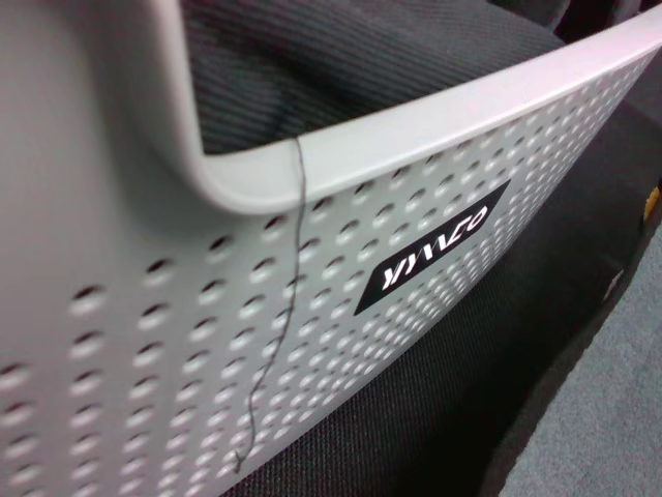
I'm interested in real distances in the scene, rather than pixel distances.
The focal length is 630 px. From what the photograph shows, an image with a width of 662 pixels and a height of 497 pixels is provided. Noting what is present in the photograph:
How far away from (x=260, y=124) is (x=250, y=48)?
0.035 feet

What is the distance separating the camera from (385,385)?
267 millimetres

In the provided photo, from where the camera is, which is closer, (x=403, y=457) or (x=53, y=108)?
(x=53, y=108)

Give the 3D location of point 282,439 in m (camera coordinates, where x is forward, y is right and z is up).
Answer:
(0.209, -0.014, -0.062)

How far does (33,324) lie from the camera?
0.081 m

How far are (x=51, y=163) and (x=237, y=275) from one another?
0.044 metres

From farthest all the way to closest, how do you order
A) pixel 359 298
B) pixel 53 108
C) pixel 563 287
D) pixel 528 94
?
pixel 563 287 → pixel 359 298 → pixel 528 94 → pixel 53 108

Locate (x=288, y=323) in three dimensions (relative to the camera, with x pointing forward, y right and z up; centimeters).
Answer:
(13.5, -0.8, -1.5)

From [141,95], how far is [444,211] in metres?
0.105

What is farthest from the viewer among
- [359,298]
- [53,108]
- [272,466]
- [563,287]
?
[563,287]

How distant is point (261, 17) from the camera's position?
0.088 m

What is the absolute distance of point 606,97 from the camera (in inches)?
8.31

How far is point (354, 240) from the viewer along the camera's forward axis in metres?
0.127

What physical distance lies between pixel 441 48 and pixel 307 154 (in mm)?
43

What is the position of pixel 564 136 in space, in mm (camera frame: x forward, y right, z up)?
(195, 74, 35)

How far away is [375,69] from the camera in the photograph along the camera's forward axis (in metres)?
0.103

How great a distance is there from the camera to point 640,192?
0.429m

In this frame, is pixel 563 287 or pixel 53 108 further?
pixel 563 287

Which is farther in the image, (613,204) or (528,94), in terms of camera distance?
(613,204)

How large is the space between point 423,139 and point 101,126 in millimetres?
51

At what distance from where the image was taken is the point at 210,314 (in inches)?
4.27

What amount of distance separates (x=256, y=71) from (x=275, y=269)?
3.6cm

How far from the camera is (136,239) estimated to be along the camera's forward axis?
3.22 inches
